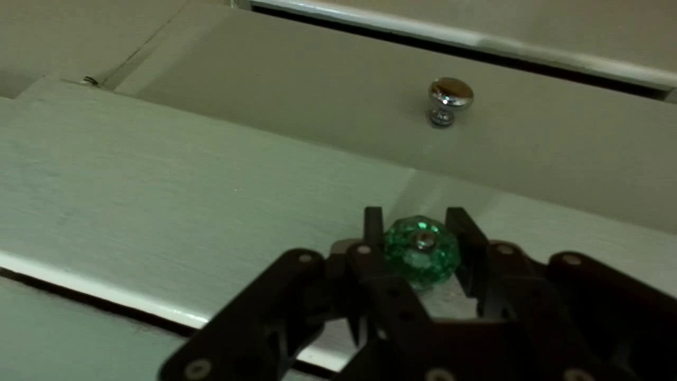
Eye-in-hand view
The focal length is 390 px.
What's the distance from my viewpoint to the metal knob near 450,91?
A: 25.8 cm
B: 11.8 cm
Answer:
A
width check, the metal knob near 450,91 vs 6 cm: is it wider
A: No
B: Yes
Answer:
A
